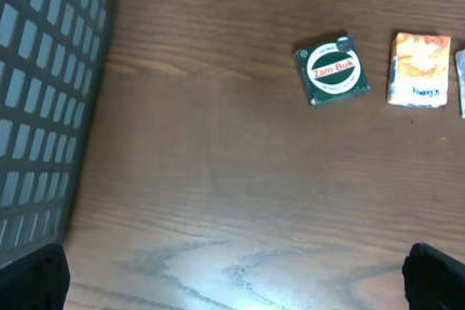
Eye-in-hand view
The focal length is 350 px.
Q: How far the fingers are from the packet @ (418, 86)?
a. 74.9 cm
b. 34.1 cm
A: b.
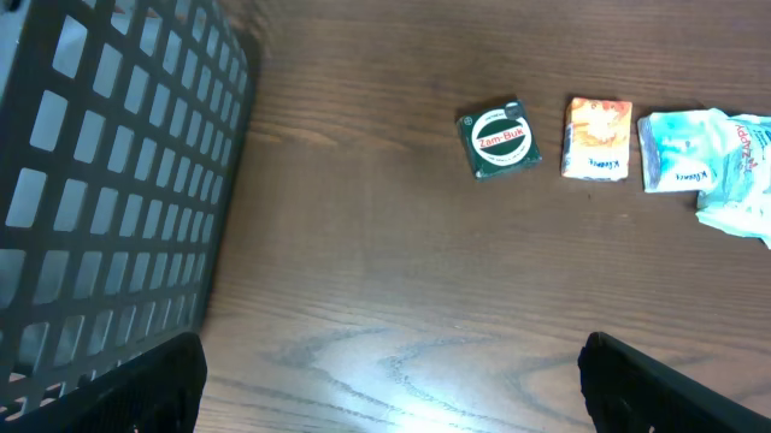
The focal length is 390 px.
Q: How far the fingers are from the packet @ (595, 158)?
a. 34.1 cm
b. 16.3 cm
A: a.
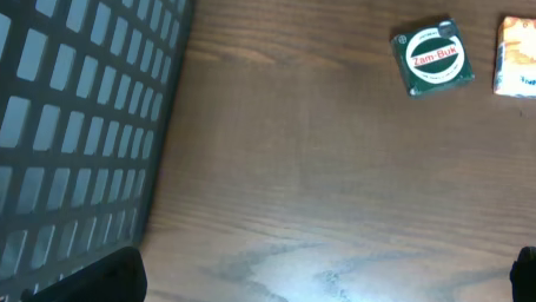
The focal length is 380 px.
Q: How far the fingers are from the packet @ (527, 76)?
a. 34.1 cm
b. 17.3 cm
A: a.
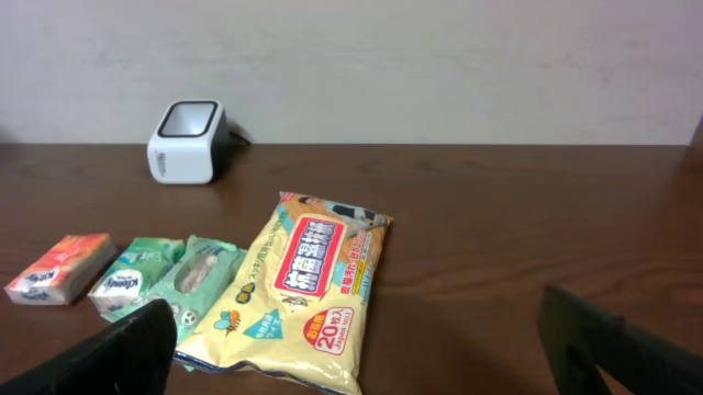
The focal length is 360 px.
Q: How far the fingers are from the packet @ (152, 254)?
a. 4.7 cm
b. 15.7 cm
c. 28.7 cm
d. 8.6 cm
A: c.
